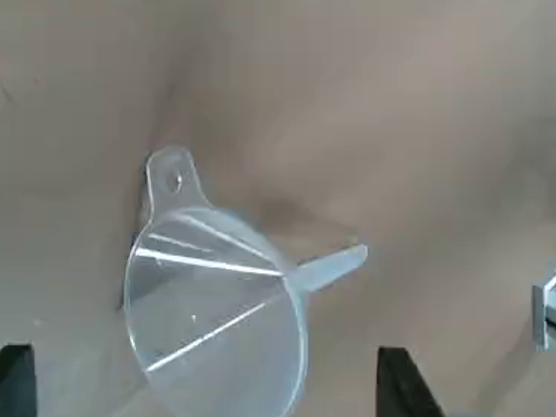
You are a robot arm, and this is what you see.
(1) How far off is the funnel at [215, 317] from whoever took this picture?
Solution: around 24.9 centimeters
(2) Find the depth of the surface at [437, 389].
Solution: around 44.2 centimeters
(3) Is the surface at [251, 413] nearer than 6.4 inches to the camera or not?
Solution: no
